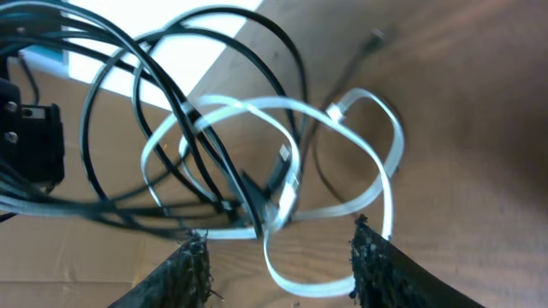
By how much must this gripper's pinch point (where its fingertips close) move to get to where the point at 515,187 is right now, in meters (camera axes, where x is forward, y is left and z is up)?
(0.060, -0.138, 0.015)

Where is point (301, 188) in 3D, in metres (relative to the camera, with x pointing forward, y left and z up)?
(0.312, -0.034, -0.040)

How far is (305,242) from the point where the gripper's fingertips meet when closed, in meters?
0.20

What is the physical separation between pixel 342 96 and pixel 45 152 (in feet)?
0.85

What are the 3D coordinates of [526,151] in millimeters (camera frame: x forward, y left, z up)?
(156, -144, 0)

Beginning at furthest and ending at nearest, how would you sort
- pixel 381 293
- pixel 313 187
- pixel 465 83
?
pixel 313 187, pixel 465 83, pixel 381 293

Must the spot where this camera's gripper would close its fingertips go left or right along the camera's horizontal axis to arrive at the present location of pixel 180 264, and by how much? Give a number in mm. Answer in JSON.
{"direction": "left", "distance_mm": 25}

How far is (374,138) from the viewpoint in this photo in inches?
9.70

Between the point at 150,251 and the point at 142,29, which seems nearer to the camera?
the point at 142,29

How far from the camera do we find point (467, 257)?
16.6 centimetres

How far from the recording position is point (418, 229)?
0.636 feet

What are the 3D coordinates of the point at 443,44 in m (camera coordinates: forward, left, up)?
(0.213, -0.134, 0.084)

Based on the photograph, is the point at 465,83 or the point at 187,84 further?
the point at 187,84

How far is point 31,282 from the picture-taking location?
727mm

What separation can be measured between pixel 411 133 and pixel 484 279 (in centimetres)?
10.7

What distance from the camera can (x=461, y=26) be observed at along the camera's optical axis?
0.675ft

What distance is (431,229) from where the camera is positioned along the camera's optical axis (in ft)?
0.61

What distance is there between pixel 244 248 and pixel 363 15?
1.059 feet

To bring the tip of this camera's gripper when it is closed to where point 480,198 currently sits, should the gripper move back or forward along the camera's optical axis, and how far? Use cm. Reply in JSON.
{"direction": "forward", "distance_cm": 7.3}

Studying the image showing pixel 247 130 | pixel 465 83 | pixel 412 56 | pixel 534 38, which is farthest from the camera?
pixel 247 130

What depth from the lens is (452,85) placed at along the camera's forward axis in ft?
0.66

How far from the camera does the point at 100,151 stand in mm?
892

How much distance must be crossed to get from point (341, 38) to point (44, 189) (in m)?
0.32

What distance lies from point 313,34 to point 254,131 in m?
0.17

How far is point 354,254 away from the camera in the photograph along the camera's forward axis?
0.08m

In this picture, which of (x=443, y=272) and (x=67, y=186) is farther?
(x=67, y=186)

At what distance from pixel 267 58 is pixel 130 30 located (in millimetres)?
440
